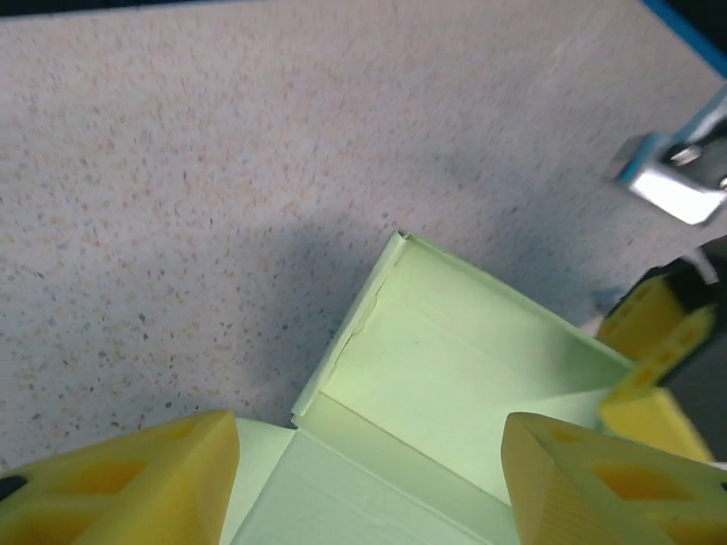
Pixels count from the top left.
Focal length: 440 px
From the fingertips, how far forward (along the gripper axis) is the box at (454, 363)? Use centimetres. Approx. 10.8 centimetres.
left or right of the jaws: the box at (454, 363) Right.
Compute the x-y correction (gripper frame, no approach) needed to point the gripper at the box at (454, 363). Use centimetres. Right 4.2 centimetres, down 6.7 centimetres.
